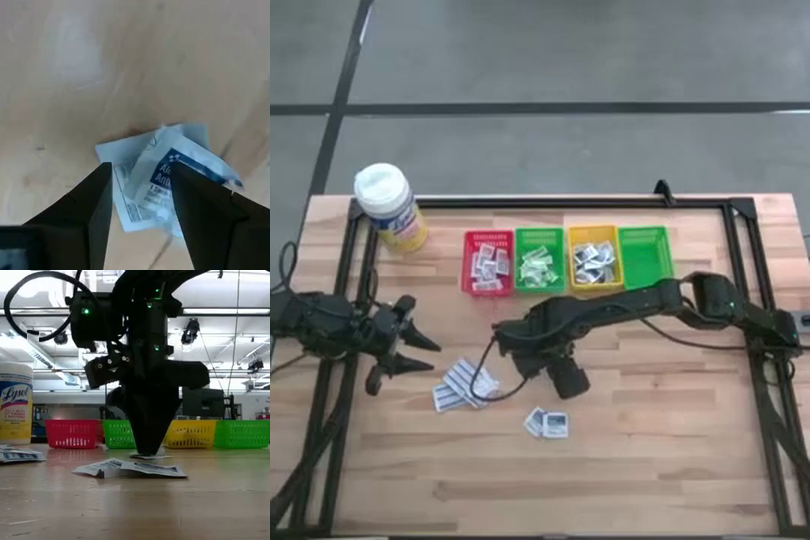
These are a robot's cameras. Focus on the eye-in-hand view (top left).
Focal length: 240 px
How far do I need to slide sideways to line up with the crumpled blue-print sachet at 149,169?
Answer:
Maybe 1 mm right.
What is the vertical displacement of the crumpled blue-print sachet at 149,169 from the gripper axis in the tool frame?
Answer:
A correction of 2 mm up.
